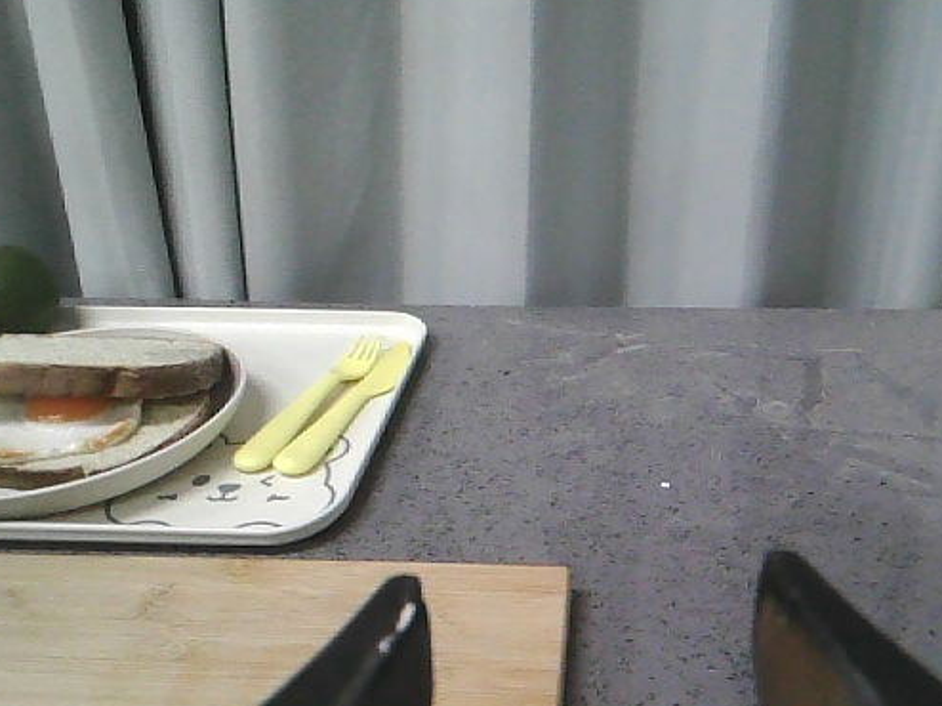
> To set a sponge in the opposite half of the image from the part of the wooden cutting board @ <119, 661>, should the robot put it in the left or right half?
Right.
> Suppose two grippers wait at opposite side edges of the image. Which one, left or right, has the shorter reach to the round white plate @ <4, 504>?
Left.
